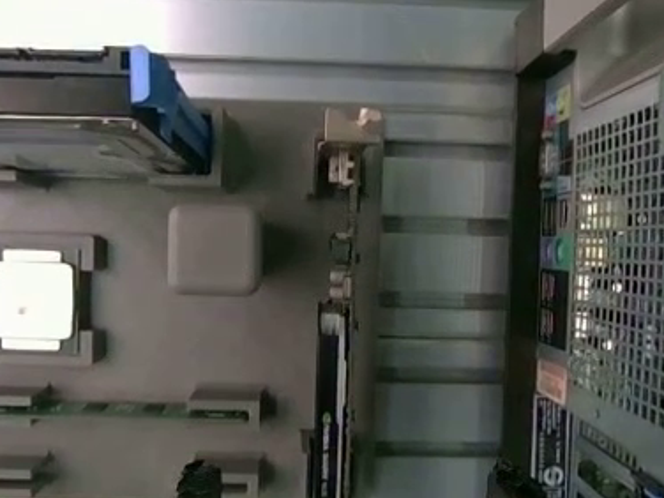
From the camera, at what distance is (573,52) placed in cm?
31.4

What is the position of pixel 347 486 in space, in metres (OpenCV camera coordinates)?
(0.006, 0.100, 0.290)

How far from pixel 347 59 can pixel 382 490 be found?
228mm

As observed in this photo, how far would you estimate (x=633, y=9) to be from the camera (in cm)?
30.3

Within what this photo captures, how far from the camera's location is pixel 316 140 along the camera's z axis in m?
0.323

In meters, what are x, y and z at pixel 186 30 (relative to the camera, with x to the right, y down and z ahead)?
(-0.076, -0.113, 0.364)

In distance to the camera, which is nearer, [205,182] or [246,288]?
[246,288]

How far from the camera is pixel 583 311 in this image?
29.9 cm

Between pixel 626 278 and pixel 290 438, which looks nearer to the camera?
pixel 626 278

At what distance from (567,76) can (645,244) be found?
0.111 metres

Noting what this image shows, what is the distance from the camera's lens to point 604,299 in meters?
0.277

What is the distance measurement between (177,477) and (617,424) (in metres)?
0.215

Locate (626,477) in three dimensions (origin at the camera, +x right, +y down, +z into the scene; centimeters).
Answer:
(11.0, 8.6, 25.7)

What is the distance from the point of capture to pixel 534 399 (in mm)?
352

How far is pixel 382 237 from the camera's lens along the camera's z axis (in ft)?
1.204

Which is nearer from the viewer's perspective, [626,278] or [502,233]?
[626,278]

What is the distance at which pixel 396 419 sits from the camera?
36.7cm

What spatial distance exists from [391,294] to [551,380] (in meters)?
0.091

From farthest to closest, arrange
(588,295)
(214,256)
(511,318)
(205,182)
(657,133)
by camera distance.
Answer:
1. (511,318)
2. (205,182)
3. (588,295)
4. (657,133)
5. (214,256)

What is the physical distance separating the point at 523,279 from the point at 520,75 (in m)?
0.102

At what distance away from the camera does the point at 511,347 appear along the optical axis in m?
0.353

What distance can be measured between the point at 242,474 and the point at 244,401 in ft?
0.118

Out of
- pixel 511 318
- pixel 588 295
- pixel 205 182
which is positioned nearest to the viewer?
pixel 588 295
